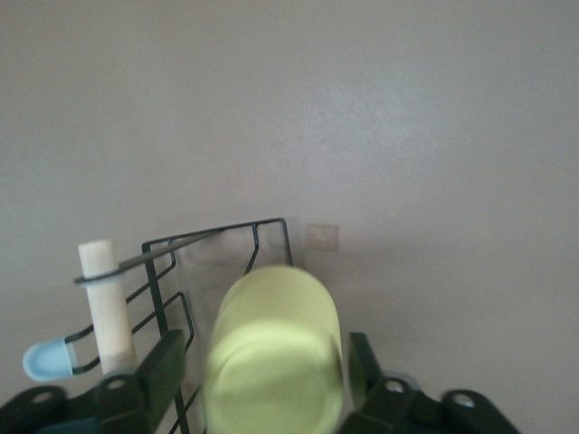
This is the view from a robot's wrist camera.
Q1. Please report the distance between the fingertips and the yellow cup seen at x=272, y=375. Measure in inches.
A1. 1.6

